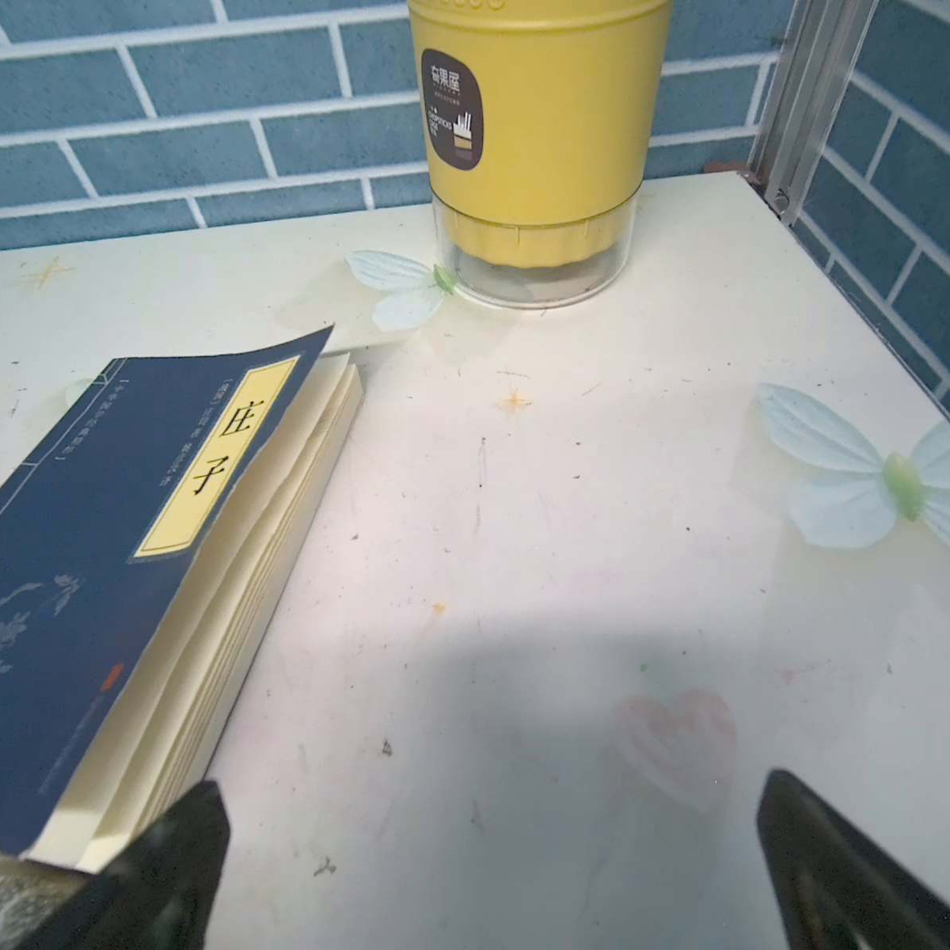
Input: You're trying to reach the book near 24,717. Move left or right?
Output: Left
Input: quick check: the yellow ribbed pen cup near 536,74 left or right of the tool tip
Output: Right
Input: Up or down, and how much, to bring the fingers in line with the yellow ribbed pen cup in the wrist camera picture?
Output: Up 12.7 centimetres
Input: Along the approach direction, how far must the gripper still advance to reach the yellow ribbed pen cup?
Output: ~18.3 centimetres
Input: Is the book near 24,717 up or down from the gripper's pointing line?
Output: Down
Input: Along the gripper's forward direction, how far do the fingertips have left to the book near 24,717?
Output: ~4.7 centimetres
